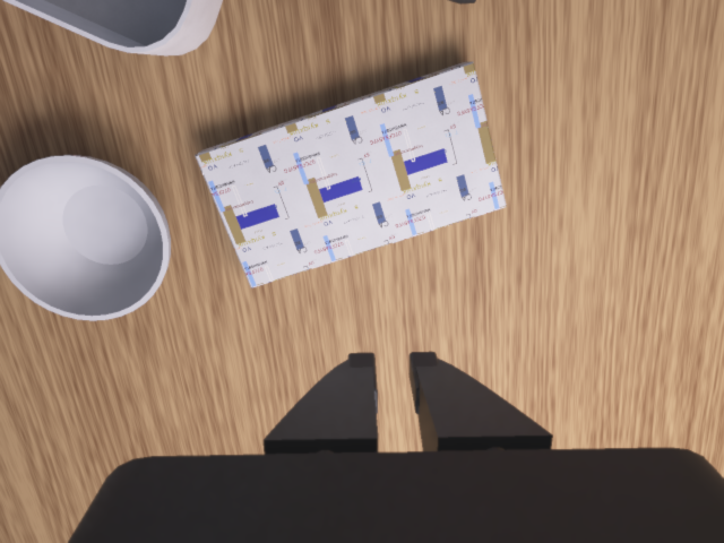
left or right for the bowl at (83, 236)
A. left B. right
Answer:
A
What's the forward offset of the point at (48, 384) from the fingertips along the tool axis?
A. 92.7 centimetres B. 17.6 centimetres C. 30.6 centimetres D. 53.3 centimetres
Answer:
B
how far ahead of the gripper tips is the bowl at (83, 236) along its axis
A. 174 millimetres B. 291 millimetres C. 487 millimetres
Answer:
A
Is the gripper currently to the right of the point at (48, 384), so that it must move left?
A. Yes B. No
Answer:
A
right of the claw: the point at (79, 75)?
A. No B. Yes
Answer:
A
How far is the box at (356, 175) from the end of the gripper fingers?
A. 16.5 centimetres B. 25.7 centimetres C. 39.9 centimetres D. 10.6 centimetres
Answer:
A
